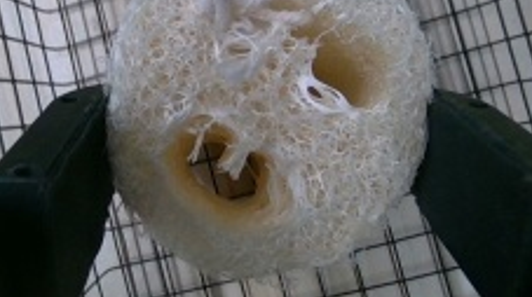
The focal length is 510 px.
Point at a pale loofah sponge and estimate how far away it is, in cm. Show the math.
Location: (273, 73)
Opposite edges: (108, 77), (421, 147)
Size in the image = sqrt((421 - 108)**2 + (147 - 77)**2) = 321 px
Physical size ~ 5.6 cm
Distance from the camera = focal length * physical size / size in the image = 510 * 5.6 / 321 = 8.9 cm
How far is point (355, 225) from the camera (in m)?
0.085
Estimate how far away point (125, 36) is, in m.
0.089
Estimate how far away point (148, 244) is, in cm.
17.7
